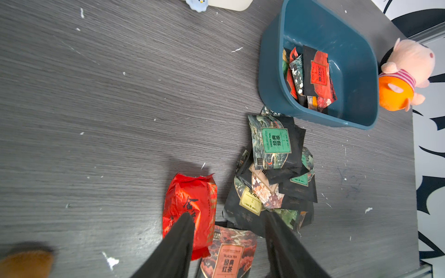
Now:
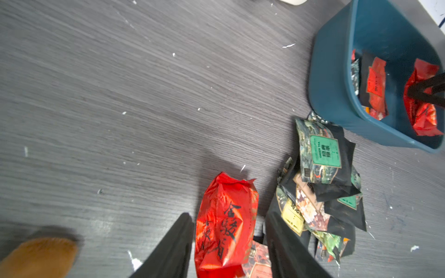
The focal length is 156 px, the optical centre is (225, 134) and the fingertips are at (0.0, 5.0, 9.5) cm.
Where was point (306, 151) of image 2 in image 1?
[258, 143]
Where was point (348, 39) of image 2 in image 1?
[279, 43]
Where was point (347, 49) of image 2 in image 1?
[278, 53]
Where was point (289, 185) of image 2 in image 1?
[245, 174]
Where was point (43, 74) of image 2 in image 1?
out of view
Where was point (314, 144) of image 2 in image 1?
[265, 136]
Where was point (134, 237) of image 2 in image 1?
[107, 240]
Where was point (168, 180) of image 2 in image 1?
[132, 186]
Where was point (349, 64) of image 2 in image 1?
[284, 64]
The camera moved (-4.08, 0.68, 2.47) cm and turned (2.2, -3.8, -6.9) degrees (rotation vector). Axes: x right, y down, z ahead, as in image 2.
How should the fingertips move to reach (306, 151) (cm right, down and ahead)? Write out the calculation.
In image 1: (258, 143)
Lens distortion: small
With the camera's turn undone = (258, 143) rotated by (-2.2, 3.8, 6.9) degrees = (267, 154)
Parallax in x = 267 - 306 = -39 px
Pixels from centre = 267 - 225 = 42 px
Depth = (focal length * move right - pixels from centre * move ahead) / parallax = (156 * (-4.08) - 42 * 2.47) / (-39) = (-636.48 - 103.74) / (-39) = -740.22 / (-39) = 19.0 cm
Right of the camera = (x - centre x) * depth / focal length = (306 - 225) * 19.0 / 156 = 9.9 cm
Down from the camera = (y - centre y) * depth / focal length = (151 - 134) * 19.0 / 156 = 2.1 cm
Offset = (right, down, depth) - fingertips = (9.9, 2.1, 19.0) - (0.0, 5.0, 9.5) = (9.9, -2.9, 9.5) cm
If I closed now, would that point be between the fingertips? no
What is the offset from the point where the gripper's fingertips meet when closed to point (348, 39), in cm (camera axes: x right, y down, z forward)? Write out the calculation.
In image 1: (279, 43)
Lens distortion: small
With the camera's turn undone = (279, 43) rotated by (-2.2, 3.8, 6.9) degrees = (300, 56)
Parallax in x = 300 - 348 = -48 px
Pixels from centre = 300 - 225 = 75 px
Depth = (focal length * move right - pixels from centre * move ahead) / parallax = (156 * (-4.08) - 75 * 2.47) / (-48) = (-636.48 - 185.25) / (-48) = -821.73 / (-48) = 17.1 cm
Right of the camera ≈ 13.5 cm
Down from the camera ≈ -9.8 cm
Offset = (right, down, depth) - fingertips = (13.5, -9.8, 17.1) - (0.0, 5.0, 9.5) = (13.5, -14.8, 7.6) cm
If I closed now, would that point be between the fingertips? no
